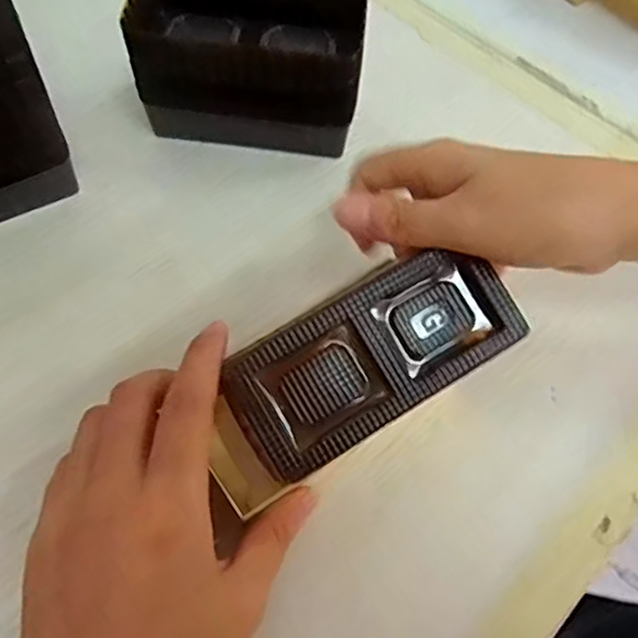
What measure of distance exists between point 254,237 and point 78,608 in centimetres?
19.2

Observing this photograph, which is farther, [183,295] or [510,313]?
[183,295]

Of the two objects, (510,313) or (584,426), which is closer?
(510,313)

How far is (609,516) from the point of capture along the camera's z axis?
264mm

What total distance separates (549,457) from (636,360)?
7.0 centimetres

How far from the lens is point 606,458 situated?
0.278 metres

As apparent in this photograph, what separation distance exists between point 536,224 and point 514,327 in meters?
0.044

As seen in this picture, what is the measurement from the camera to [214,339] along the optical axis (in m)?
0.233

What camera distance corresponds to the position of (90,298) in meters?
0.308

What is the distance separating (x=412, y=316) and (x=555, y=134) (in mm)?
195

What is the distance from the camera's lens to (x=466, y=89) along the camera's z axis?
39.0cm

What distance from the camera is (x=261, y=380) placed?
0.768 feet

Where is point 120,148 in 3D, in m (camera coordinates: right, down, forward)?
(-0.111, -0.095, 0.347)

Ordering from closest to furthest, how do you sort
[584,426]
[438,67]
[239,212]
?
[584,426] < [239,212] < [438,67]

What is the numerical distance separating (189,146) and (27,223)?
3.76 inches

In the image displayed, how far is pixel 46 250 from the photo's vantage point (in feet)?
1.043

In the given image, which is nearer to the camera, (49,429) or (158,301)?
(49,429)

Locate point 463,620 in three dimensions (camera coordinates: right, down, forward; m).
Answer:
(0.055, 0.115, 0.244)

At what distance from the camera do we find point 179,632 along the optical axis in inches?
7.53

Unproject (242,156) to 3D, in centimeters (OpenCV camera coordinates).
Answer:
(-4.3, -9.2, 35.0)

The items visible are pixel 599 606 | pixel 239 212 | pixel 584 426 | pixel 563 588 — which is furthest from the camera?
pixel 599 606

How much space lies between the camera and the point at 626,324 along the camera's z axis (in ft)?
1.003

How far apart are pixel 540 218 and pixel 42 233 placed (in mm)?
243
